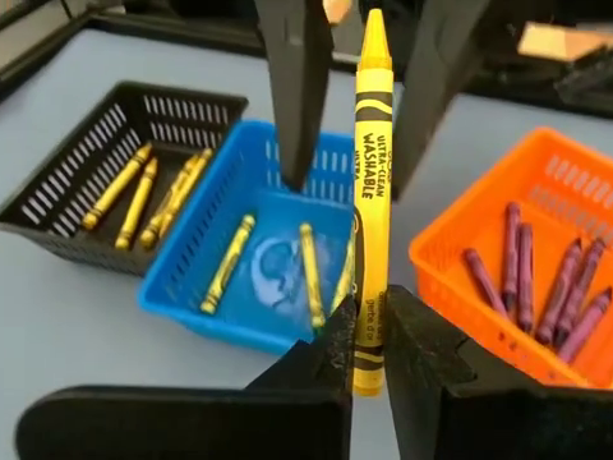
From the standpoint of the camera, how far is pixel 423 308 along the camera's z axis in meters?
0.085

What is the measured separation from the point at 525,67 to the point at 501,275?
0.744 ft

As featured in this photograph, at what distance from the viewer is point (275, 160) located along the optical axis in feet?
1.000

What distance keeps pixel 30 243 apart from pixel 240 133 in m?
0.173

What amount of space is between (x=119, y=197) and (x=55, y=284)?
8.0 centimetres

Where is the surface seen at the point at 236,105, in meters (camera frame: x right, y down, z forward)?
(-0.053, -0.095, 0.317)

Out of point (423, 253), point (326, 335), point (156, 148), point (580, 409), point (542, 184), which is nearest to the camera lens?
point (580, 409)

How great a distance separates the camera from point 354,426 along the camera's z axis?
0.221 metres

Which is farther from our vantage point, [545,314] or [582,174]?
[582,174]

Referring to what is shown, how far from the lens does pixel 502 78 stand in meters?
0.377

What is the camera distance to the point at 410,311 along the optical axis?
0.086 metres

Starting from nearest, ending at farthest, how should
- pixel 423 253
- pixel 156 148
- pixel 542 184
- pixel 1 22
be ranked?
pixel 423 253 → pixel 542 184 → pixel 156 148 → pixel 1 22

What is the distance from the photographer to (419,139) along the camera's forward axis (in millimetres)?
110

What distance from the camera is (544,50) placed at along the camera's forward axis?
1.426 ft

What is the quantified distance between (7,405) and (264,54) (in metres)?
0.368

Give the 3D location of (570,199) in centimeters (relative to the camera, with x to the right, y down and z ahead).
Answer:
(18.6, -2.1, 28.6)

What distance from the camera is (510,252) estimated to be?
0.276m

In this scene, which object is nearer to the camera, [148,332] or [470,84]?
[148,332]

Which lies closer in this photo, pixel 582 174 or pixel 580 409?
pixel 580 409

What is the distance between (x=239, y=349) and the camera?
0.249 metres

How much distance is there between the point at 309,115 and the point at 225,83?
31.3 cm

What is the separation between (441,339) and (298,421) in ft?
0.148

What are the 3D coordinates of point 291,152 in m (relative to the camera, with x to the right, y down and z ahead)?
(-0.004, -0.022, 0.119)
